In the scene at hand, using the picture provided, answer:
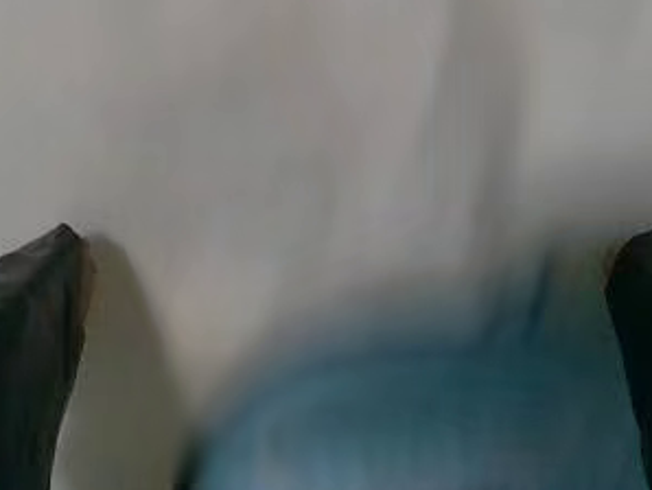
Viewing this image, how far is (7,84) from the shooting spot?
0.101 meters

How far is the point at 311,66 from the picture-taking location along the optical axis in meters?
0.099

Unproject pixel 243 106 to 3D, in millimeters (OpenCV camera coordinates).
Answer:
(-10, -16, 101)

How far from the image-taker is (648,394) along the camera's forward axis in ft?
0.313

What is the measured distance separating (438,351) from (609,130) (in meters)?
0.032

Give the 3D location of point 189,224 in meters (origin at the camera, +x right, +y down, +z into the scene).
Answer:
(-0.017, -0.003, 0.107)

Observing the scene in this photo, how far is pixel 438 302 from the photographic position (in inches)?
4.26

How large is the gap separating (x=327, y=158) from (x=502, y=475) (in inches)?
1.68

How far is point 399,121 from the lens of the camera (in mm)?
102

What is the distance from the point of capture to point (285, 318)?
0.110 meters

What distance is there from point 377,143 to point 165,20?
28 mm

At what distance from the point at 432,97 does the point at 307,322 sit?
31 mm

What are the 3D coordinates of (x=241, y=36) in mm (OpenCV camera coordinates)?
(-10, -23, 97)

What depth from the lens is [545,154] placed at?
0.341ft

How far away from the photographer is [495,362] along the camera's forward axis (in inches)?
4.26

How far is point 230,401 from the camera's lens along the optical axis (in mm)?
113

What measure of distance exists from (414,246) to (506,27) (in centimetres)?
2.7

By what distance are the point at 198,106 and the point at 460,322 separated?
4.0 cm
